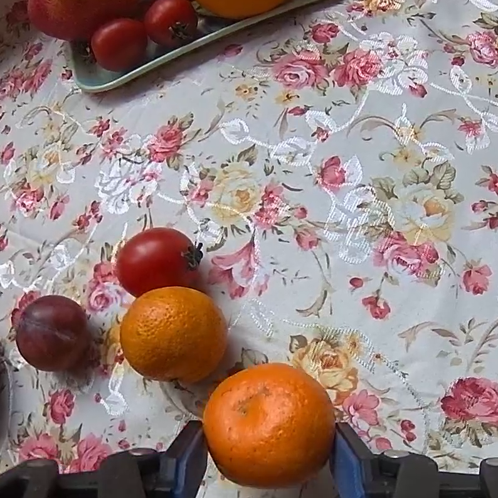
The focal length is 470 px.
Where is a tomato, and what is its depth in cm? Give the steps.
Position in the image: (157, 260)
Edge pixels: (115, 270), (202, 248)
Span in pixels = sqrt((202 - 115)^2 + (270 - 248)^2) = 90 px
True span: about 3.8 cm
Depth = focal length * true span / span in pixels = 470 * 3.8 / 90 = 19.8 cm
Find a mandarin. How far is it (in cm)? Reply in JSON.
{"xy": [268, 424], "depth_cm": 11.5}
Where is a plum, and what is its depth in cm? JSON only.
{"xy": [52, 333], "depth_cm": 18.3}
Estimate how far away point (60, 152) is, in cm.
23.9
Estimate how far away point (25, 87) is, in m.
0.263
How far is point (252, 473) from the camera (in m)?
0.115
